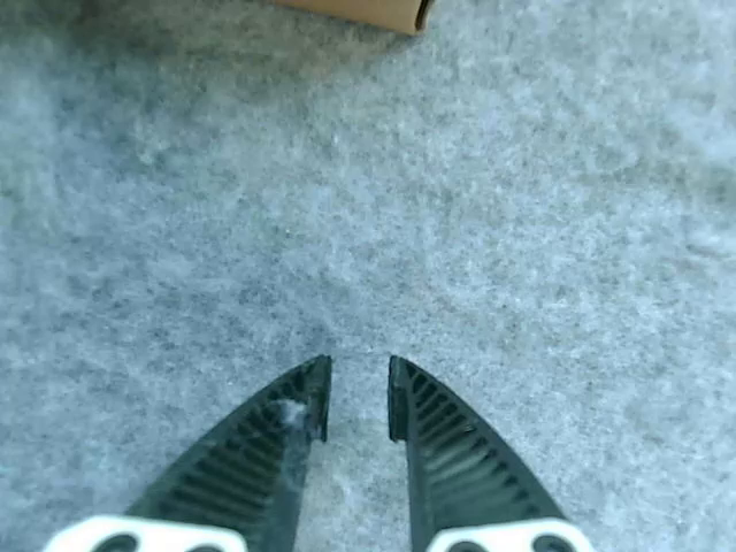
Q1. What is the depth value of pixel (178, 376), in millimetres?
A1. 126 millimetres.

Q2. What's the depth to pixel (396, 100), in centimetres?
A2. 13.9 centimetres.

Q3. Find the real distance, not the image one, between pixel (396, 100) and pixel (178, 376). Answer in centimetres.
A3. 9.0 centimetres.

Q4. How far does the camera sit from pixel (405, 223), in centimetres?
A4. 13.5 centimetres.

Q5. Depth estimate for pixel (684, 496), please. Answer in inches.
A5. 5.3 inches.

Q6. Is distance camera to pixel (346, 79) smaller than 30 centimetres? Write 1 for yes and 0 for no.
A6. 1

